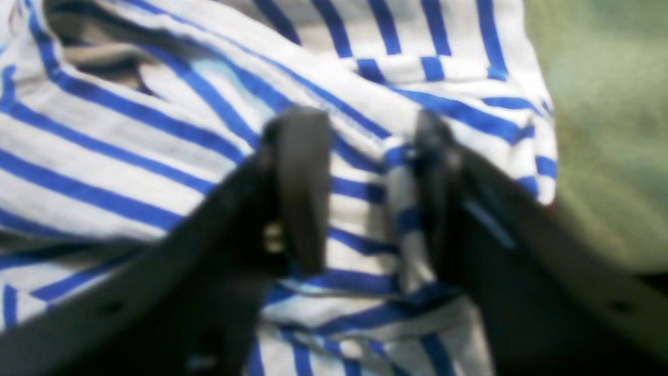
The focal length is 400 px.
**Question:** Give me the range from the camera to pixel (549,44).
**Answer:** about 144 mm

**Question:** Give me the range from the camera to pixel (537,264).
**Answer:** about 63 mm

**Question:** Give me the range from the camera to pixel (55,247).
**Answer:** about 134 mm

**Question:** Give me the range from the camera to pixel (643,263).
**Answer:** about 128 mm

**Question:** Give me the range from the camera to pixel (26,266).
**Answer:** about 136 mm

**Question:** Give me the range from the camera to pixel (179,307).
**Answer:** about 67 mm

